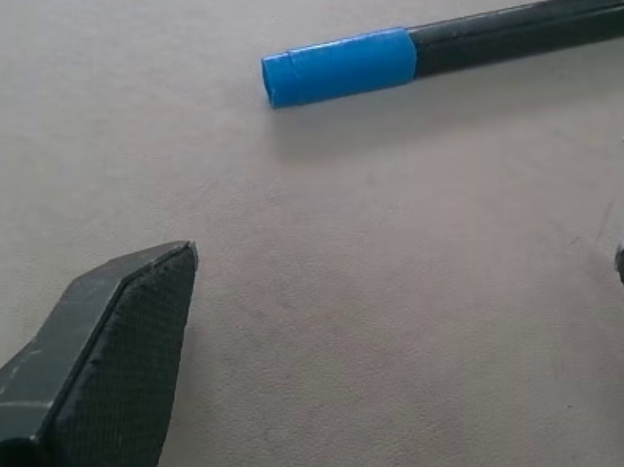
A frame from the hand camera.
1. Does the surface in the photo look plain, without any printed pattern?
Yes, it looks plain.
2. Now find how far pixel (260, 181) is from the blue-ended pen at (519, 27). Round it.
About 7 centimeters.
3. From the camera, how far is pixel (162, 434)? Round it.
About 9 centimeters.
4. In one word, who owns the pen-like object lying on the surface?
Unknown
5. What is the distance between the camera and pixel (14, 32)? Round it.
About 15 centimeters.
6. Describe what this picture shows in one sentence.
A dark pen-like object with a blue end lies on a plain greyish surface, with dark gripper fingers visible at the left and right edges.
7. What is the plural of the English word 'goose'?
It is 'geese'.
